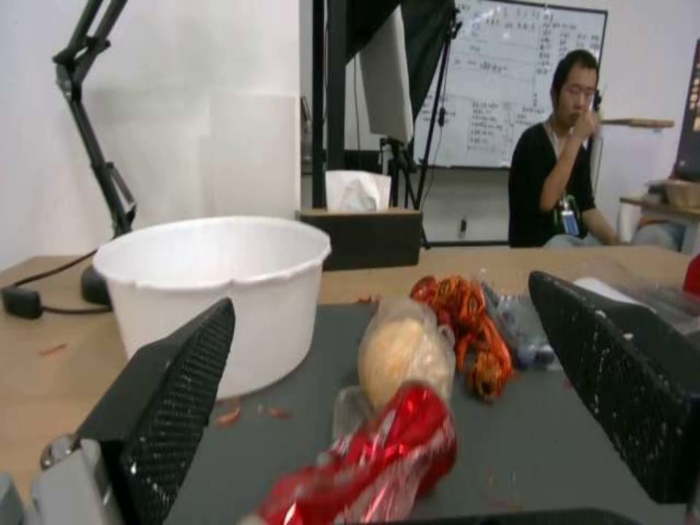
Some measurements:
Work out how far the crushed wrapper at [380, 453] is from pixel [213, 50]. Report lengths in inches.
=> Between the crushed wrapper at [380, 453] and pixel [213, 50], the distance is 24.6 in.
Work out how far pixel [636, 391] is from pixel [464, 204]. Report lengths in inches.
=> Between pixel [636, 391] and pixel [464, 204], the distance is 115.9 in.
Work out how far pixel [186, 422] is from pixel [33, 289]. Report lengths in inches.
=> Between pixel [186, 422] and pixel [33, 289], the distance is 23.7 in.
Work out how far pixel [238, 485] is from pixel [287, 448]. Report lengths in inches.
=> Between pixel [238, 485] and pixel [287, 448], the distance is 1.7 in.
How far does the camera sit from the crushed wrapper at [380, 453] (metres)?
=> The z-distance from the camera to the crushed wrapper at [380, 453] is 0.196 m.
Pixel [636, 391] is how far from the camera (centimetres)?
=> Seen from the camera, pixel [636, 391] lies at a depth of 7.4 cm.
